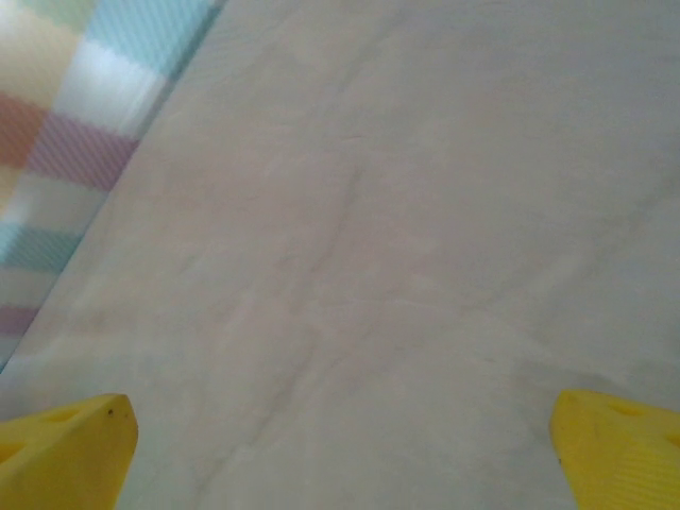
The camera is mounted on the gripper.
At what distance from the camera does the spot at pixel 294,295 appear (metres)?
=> 0.253 metres
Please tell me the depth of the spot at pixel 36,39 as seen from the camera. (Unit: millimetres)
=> 356 millimetres
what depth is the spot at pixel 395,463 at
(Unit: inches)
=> 7.6 inches
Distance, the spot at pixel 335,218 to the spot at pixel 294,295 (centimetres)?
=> 5.3 centimetres
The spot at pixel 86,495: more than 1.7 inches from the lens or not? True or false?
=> true
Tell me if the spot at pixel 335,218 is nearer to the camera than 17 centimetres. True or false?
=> false
